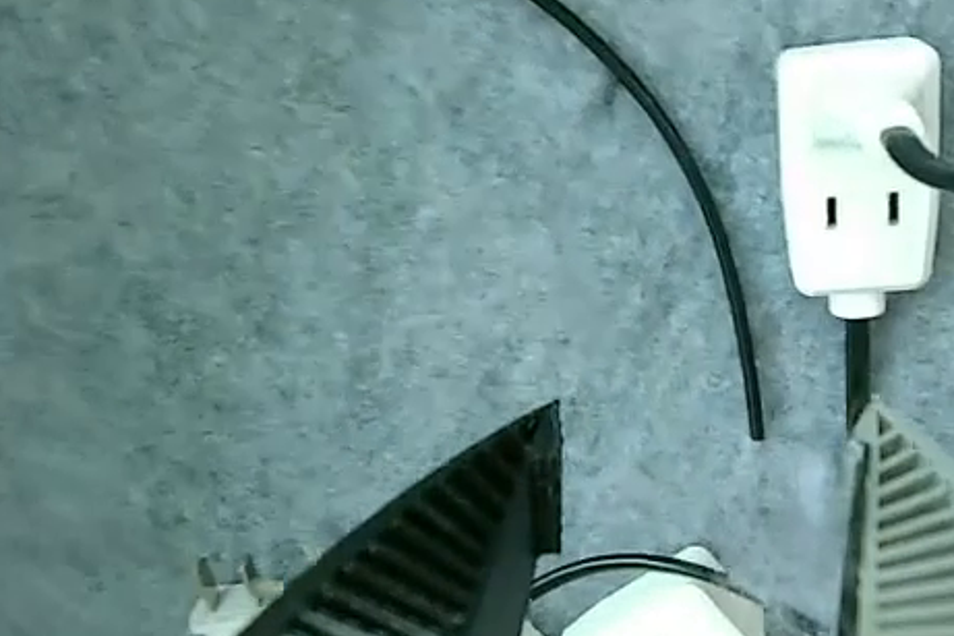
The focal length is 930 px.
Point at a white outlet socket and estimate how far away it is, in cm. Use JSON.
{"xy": [857, 199], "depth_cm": 17.9}
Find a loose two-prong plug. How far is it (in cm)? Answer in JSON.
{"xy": [224, 597], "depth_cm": 26.6}
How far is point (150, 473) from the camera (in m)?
0.25
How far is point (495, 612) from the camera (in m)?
0.10
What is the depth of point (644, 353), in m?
0.22
